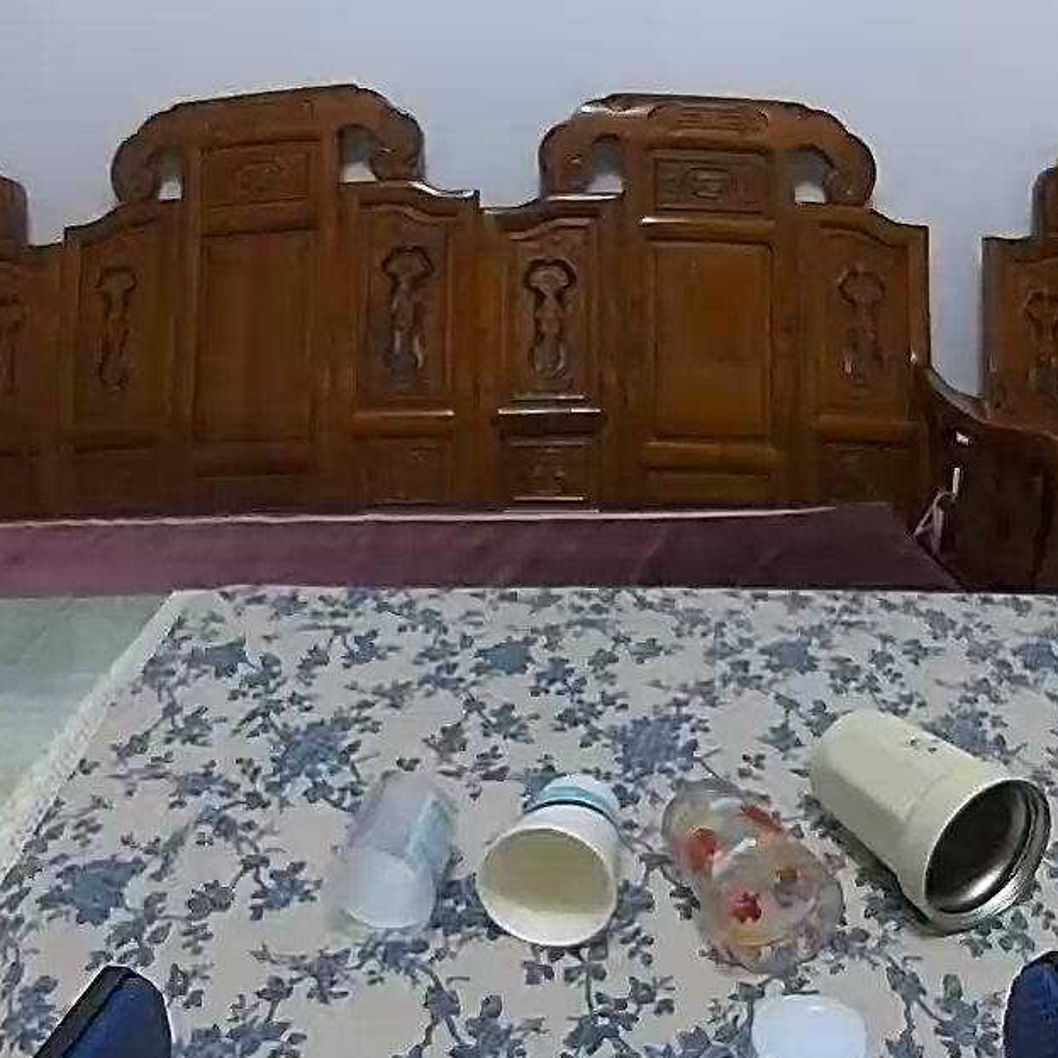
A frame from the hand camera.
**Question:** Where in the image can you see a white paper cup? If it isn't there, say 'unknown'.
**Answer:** (551,860)

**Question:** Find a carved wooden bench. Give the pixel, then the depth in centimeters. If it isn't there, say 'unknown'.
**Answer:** (424,373), 155.5 centimetres

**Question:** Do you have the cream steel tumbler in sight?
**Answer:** Yes.

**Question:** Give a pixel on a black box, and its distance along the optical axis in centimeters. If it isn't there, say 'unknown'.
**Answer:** unknown

